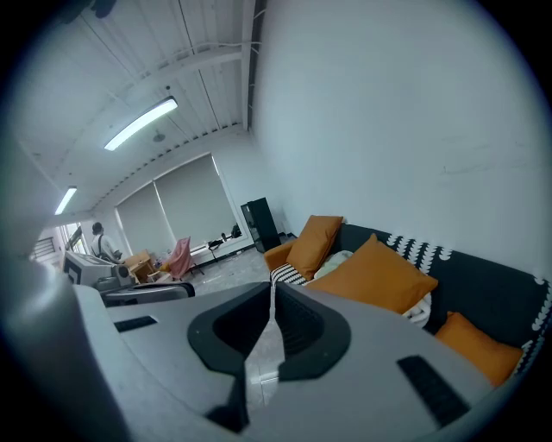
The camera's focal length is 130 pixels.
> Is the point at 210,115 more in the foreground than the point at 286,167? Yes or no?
No.
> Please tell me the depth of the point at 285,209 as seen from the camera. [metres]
2.7
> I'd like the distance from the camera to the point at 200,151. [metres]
2.6
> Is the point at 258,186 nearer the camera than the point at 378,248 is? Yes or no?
No.
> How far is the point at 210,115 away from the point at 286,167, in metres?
1.9
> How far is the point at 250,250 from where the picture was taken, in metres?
3.0
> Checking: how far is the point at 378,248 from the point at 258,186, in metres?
2.7
